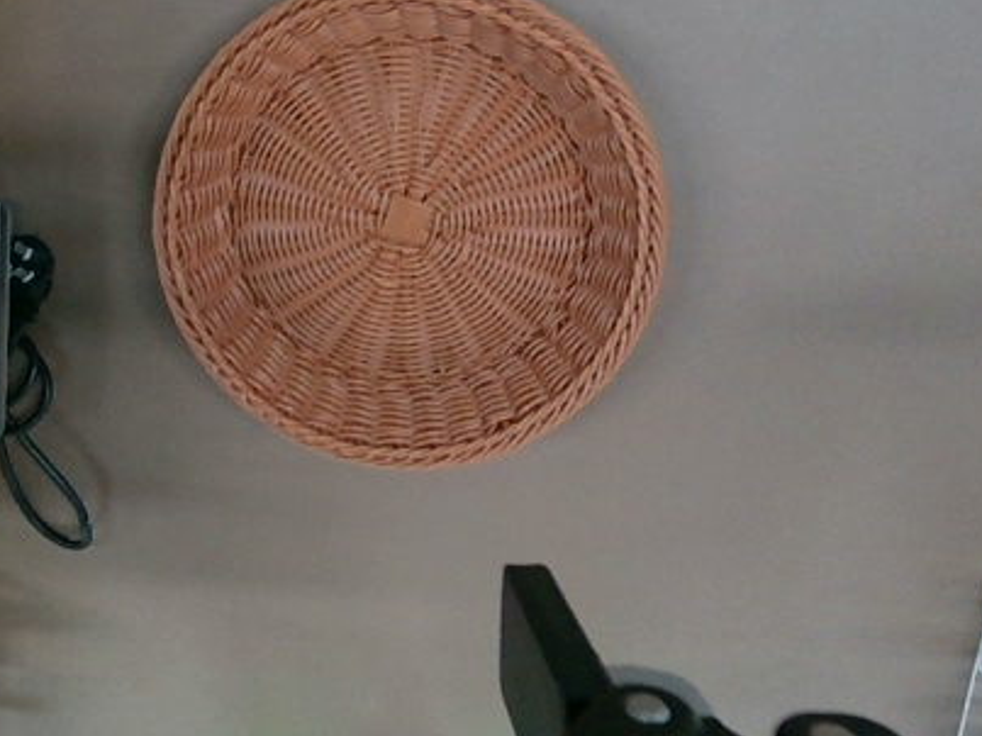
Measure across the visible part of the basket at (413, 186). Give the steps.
Physical size ~ 29.3 cm
Opposite edges: (154, 219), (666, 219)
Size in the image = 666 - 154 = 512 px
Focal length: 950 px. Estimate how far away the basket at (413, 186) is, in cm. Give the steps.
Distance from the camera = focal length * physical size / size in the image = 950 * 29.3 / 512 = 54.4 cm
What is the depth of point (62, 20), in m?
0.575
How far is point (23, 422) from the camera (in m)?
0.642
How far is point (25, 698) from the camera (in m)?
0.727
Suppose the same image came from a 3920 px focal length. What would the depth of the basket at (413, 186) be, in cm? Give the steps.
Distance from the camera = focal length * physical size / size in the image = 3920 * 29.3 / 512 = 224.3 cm
